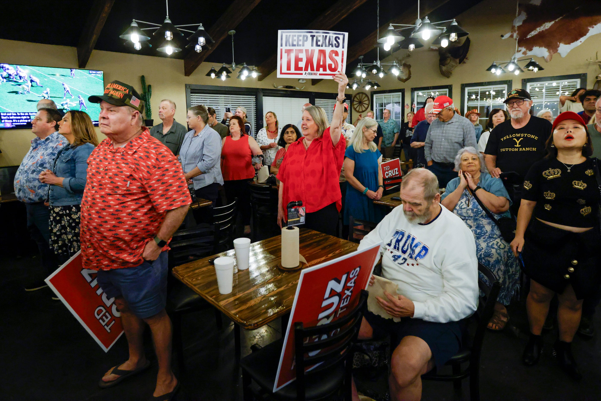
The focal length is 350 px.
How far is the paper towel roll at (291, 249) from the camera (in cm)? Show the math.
Edges: (290, 226), (290, 268)
True size ≈ 21.0 cm
Size in pixels = 268 - 226 = 42 px
Distance = focal length × true size / size in pixels = 350 × 21.0 / 42 = 175.0 cm
